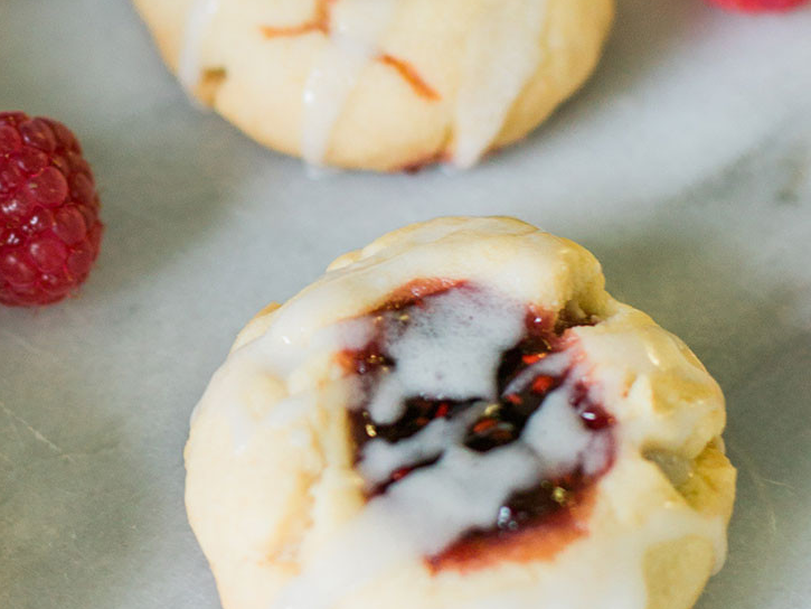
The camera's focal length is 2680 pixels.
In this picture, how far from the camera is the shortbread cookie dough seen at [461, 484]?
Around 25.3 cm.

